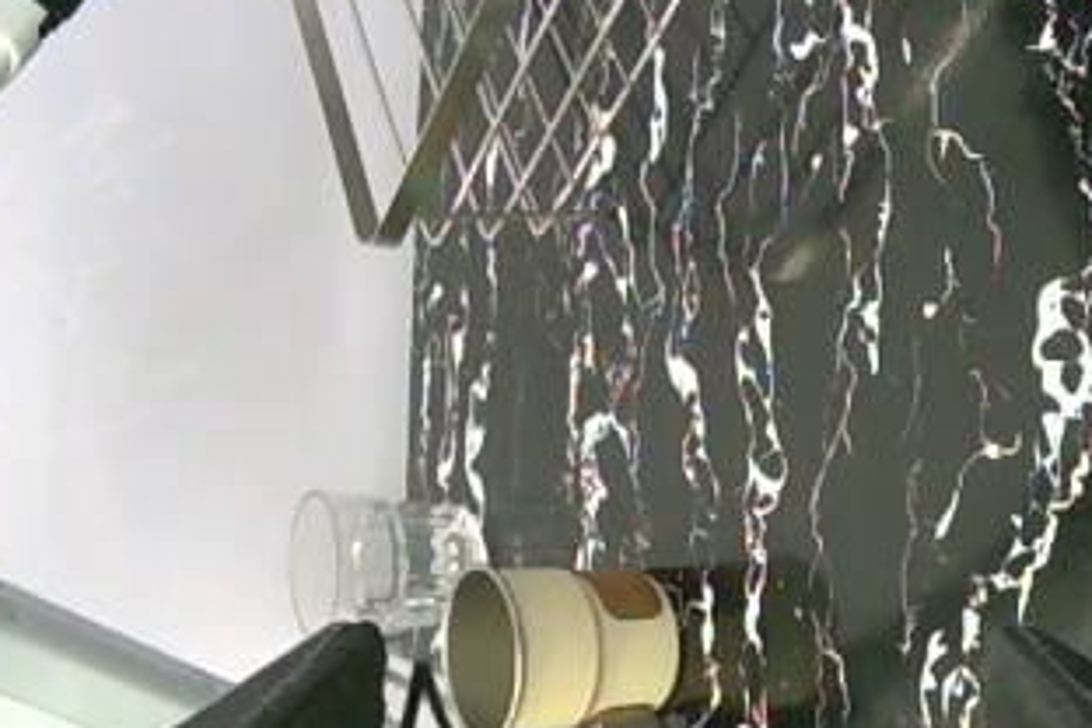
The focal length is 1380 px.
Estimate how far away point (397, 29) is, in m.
0.895
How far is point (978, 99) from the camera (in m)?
0.462
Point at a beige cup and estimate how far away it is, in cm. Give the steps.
Pixel: (554, 649)
Edge pixels: (446, 654), (680, 654)
Size in pixels = 680 - 446 = 234 px
Physical size ≈ 10.6 cm
Depth = focal length · physical size / size in pixels = 1380 · 10.6 / 234 = 62.5 cm
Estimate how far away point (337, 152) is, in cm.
66.4
